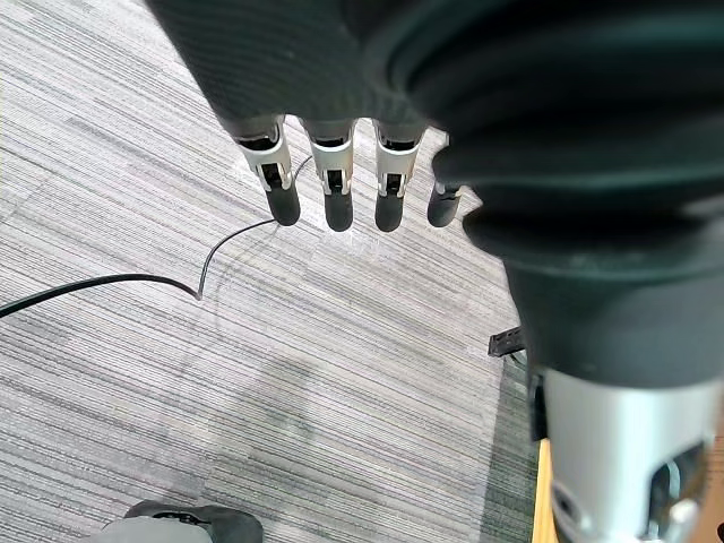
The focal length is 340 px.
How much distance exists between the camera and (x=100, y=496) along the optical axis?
1.494 feet

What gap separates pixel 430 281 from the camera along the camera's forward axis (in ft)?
2.63

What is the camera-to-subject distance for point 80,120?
0.64m

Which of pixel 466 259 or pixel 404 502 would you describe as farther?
pixel 466 259

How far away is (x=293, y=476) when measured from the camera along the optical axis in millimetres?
549

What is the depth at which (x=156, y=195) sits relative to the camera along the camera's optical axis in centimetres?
63.6

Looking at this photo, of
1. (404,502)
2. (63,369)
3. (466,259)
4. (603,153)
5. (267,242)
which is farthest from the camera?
(466,259)

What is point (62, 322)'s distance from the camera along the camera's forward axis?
20.12 inches

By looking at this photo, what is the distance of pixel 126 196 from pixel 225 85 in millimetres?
691

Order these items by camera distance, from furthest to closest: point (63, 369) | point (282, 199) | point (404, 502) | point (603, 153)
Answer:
1. point (404, 502)
2. point (63, 369)
3. point (282, 199)
4. point (603, 153)

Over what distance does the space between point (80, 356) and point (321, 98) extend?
0.62m

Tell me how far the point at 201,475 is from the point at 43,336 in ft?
1.00

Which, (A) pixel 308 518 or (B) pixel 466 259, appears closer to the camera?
(A) pixel 308 518

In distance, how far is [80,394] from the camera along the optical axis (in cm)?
48.8

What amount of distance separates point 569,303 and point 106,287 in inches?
26.58

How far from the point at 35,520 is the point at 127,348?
23.1 centimetres

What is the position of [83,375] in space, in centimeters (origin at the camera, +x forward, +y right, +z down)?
(49.7, -41.9, 13.6)

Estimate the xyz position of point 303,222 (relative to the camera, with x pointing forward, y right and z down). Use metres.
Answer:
(0.734, -0.146, -0.126)

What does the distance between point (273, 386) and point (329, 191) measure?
496 mm

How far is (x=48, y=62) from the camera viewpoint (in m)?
0.66

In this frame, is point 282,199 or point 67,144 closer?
point 282,199

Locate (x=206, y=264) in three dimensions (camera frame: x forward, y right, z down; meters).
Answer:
(0.622, -0.300, -0.031)

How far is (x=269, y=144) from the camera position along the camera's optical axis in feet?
0.38
